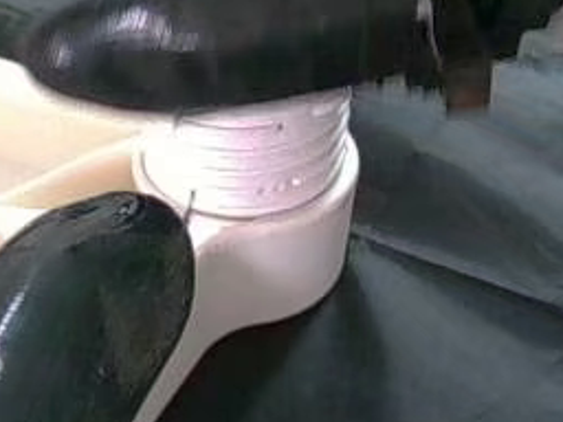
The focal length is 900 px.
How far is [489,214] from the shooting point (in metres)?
0.30

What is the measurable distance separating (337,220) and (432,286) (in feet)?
0.17

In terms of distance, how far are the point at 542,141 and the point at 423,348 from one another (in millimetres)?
123

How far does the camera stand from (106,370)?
0.253ft

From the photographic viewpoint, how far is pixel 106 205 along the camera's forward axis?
94 millimetres

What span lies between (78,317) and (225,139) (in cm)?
13.0

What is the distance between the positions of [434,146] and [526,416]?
0.13 meters

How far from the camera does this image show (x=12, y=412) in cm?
6.3

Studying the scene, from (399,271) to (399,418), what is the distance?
2.26 inches

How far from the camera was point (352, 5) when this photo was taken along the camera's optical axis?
0.15 m

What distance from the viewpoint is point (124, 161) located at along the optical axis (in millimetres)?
232

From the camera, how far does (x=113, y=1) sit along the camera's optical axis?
0.15 metres

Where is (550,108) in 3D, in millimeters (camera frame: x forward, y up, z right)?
(361, 43, 112)

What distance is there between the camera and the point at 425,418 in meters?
0.23

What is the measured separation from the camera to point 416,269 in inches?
11.04

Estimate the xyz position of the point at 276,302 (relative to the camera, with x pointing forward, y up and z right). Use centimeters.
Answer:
(24.8, -2.5, -0.1)

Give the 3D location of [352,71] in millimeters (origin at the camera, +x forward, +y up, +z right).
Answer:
(161, 26, 13)

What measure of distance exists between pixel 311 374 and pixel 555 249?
9.9 centimetres
